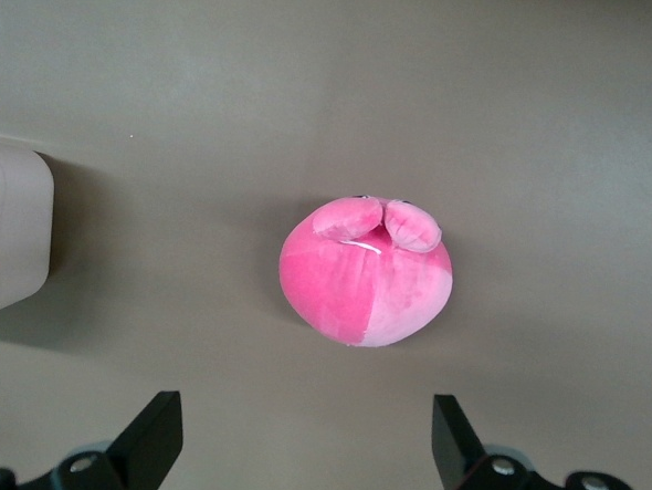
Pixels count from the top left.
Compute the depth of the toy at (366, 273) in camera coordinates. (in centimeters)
39.7 cm
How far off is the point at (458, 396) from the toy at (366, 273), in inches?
10.5 in
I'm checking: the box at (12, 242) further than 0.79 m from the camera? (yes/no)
no
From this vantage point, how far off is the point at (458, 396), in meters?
0.551 m
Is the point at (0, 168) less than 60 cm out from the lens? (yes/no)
yes
